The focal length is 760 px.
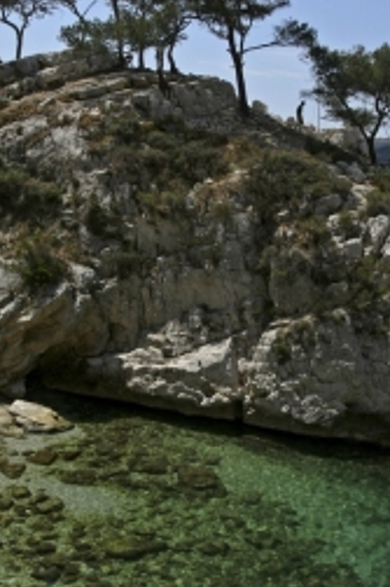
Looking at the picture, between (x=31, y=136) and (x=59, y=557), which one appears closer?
(x=59, y=557)

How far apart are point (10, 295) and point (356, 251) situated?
1417 cm

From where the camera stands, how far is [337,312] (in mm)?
30104

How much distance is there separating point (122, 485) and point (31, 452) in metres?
3.81

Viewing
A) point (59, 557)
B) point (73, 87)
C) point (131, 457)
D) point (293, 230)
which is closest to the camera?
point (59, 557)

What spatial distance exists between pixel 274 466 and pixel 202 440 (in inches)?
124

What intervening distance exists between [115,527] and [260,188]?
17324 millimetres

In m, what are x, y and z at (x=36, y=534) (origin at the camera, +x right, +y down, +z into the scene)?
(-4.39, 6.65, 20.62)

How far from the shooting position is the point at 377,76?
44.7 m

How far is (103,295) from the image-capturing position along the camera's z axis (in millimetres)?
32414

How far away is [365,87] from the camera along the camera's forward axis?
45.4 m

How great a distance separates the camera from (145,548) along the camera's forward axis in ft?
66.2

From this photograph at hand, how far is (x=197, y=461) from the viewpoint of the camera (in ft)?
85.2

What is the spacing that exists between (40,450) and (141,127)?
17.8m

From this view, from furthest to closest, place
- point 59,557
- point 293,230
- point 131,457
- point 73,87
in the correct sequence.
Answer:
point 73,87, point 293,230, point 131,457, point 59,557

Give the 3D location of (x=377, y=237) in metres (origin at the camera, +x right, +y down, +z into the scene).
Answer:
(7.34, -2.21, 31.22)

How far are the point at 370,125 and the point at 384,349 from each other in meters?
21.3

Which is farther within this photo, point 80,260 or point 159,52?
point 159,52

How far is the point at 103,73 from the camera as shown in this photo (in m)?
45.5

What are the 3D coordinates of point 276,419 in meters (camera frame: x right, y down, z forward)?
(3.17, 4.92, 29.46)

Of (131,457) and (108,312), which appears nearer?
(131,457)

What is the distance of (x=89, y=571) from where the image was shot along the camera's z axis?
19.1 m

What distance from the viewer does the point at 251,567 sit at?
776 inches
